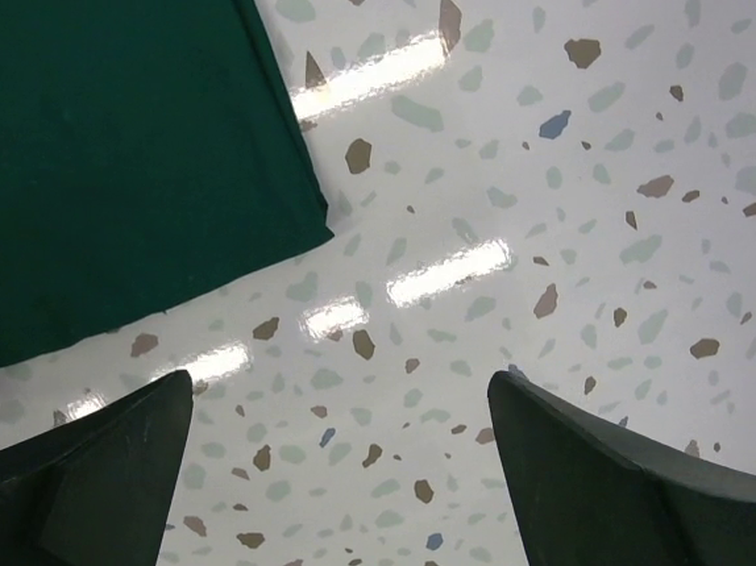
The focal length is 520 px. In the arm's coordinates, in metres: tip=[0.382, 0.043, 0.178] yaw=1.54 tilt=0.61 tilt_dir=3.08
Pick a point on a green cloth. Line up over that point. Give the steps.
Green cloth: at (113, 162)
Where the gripper would land: (337, 276)
Offset right in the image ≈ -0.120 m
Offset up in the image ≈ 0.065 m
Image right, in the arm's axes = (cos(yaw), sin(yaw)) = (cos(1.54), sin(1.54)) = (0.031, 1.000)
Image up, in the arm's axes = (-sin(yaw), cos(yaw)) = (-1.000, 0.031)
Move = offset right × image right + offset up × image up = -0.120 × (0.031, 1.000) + 0.065 × (-1.000, 0.031) = (-0.069, -0.118) m
Target = tip + move = (0.382, 0.043) + (-0.069, -0.118) = (0.313, -0.075) m
Length of the move = √((-0.069)² + (-0.118)²) = 0.137 m
Lined up before the move (within 0.02 m)? 0.137 ≥ 0.02, so no
